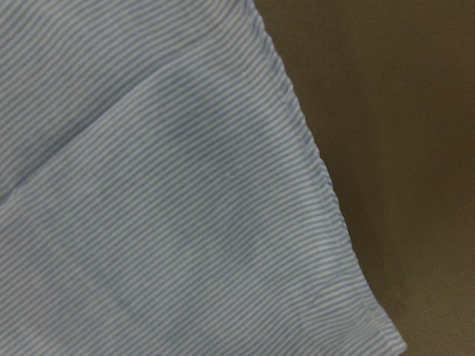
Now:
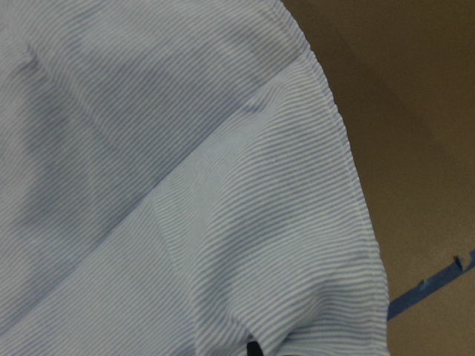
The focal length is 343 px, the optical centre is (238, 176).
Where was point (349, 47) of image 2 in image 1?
[349, 83]
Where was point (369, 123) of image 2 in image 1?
[375, 189]
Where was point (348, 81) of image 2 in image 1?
[346, 131]
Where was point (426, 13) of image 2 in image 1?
[450, 42]
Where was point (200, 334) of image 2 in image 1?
out of view
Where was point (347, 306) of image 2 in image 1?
out of view
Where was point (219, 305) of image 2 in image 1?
out of view
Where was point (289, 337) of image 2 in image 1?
out of view
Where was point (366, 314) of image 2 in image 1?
out of view
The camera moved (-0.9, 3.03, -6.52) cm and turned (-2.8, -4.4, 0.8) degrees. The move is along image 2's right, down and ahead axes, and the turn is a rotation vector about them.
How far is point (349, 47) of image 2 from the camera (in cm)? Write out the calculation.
Match in image 1: (349, 83)
Lens distortion: small
Corrected for the turn = (349, 83) rotated by (2.8, 4.4, -0.8) degrees = (379, 60)
Disparity in x = 379 − 349 = 30 px
Pixels from centre = 379 − 238 = 141 px
Depth = (focal length × move right − pixels from centre × move ahead) ÷ disparity = (343 × (-0.9) − 141 × (-6.52)) ÷ 30 = (-308.7 − (-919.32)) ÷ 30 = 610.62 ÷ 30 = 20.4 cm
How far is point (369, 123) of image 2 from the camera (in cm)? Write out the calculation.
Match in image 1: (375, 189)
Lens distortion: small
Corrected for the turn = (375, 189) rotated by (2.8, 4.4, -0.8) degrees = (407, 170)
Disparity in y = 170 − 123 = 47 px
Pixels from centre = 170 − 176 = -6 px
Depth = (focal length × move down − pixels from centre × move ahead) ÷ disparity = (343 × 3.03 − (-6) × (-6.52)) ÷ 47 = (1039.29 − 39.12) ÷ 47 = 1000.17 ÷ 47 = 21.3 cm
